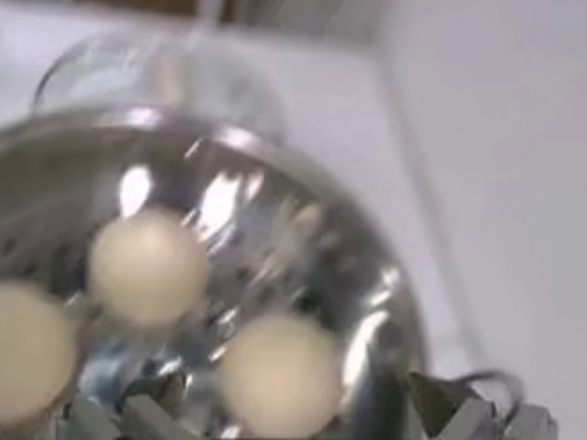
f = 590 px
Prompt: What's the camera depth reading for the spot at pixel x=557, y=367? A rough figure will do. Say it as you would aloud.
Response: forty-nine centimetres

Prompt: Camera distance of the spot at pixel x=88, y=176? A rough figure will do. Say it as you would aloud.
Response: forty-one centimetres

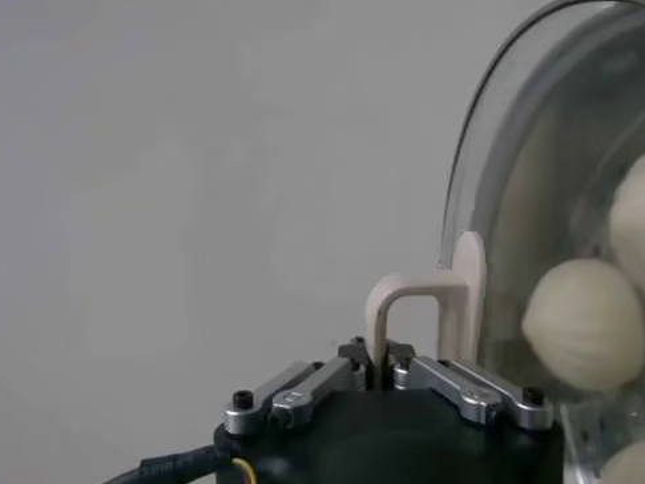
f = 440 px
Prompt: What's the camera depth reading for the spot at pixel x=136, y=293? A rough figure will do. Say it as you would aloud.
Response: fifty-two centimetres

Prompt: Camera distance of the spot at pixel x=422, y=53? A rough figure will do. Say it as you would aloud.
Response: forty-eight centimetres

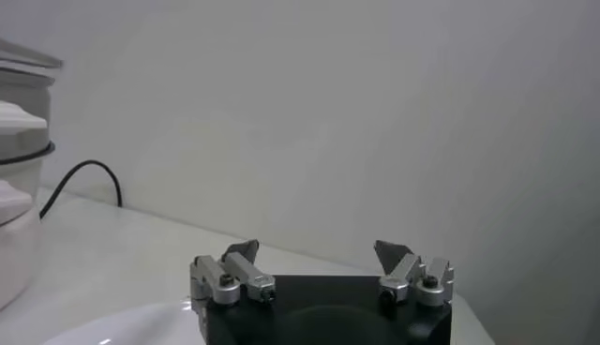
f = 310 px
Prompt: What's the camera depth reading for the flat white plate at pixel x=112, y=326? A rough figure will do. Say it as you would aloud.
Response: twenty-six centimetres

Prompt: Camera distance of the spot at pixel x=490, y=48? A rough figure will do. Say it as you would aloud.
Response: forty-two centimetres

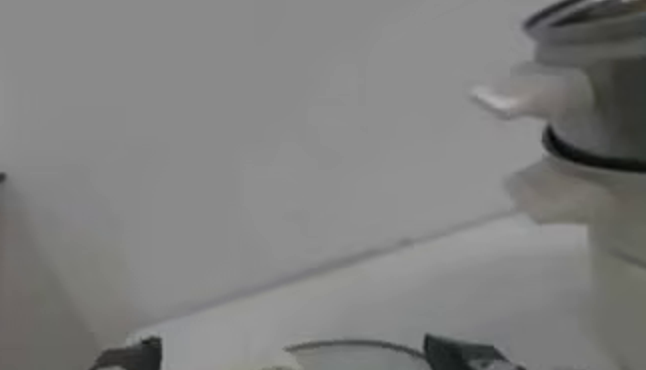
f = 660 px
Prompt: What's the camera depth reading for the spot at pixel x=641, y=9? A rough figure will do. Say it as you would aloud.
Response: forty-eight centimetres

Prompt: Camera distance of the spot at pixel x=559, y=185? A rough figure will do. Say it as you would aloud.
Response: thirty-seven centimetres

